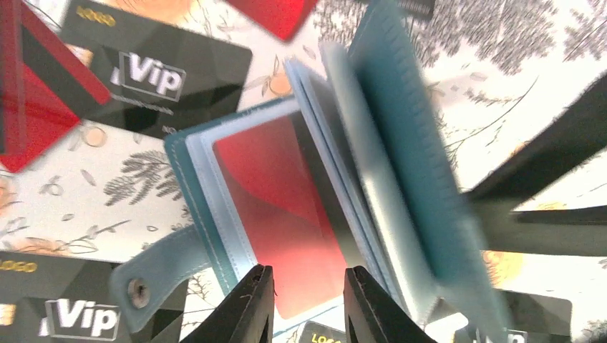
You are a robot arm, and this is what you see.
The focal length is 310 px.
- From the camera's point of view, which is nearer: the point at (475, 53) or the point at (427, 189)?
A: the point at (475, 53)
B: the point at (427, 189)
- B
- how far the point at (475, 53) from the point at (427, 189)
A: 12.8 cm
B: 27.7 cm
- A
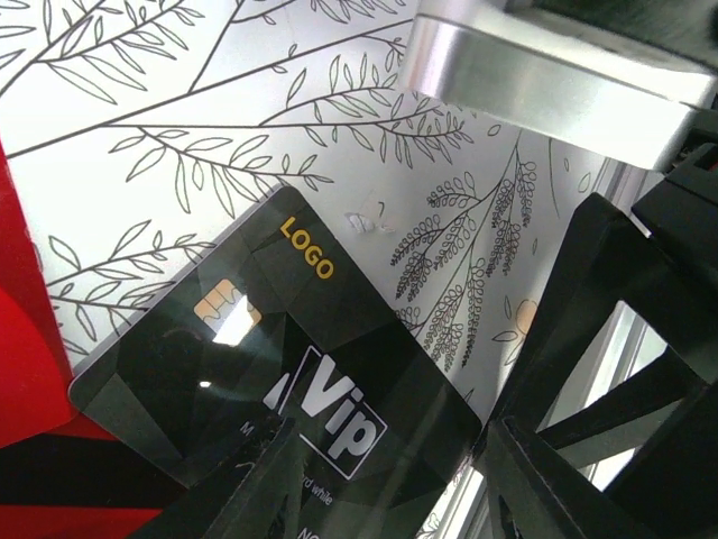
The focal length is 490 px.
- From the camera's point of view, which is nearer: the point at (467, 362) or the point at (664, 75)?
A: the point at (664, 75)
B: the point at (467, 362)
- A
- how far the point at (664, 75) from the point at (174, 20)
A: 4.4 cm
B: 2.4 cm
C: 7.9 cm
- C
